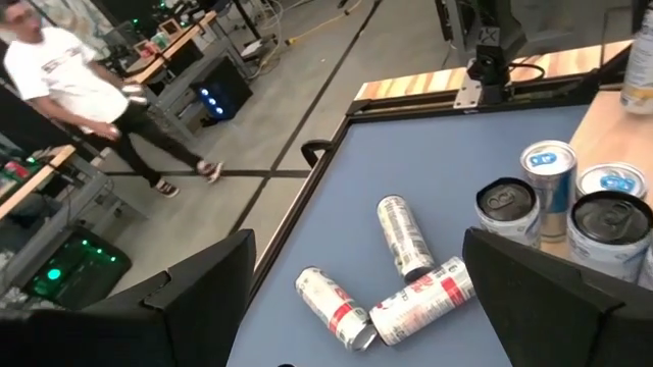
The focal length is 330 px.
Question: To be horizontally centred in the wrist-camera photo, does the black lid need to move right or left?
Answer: left

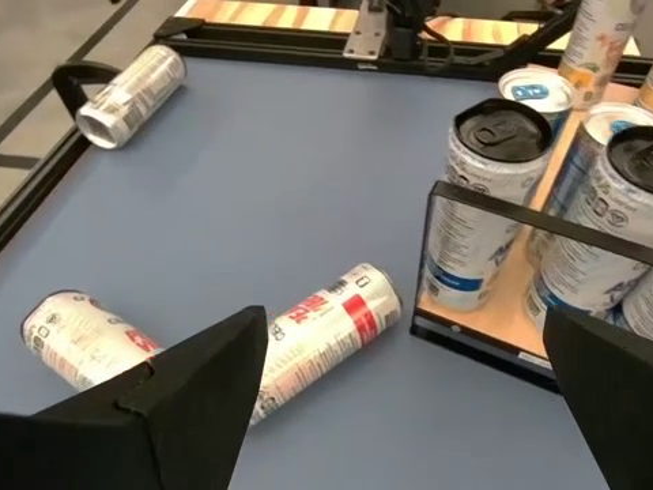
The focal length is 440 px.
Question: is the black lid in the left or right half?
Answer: right

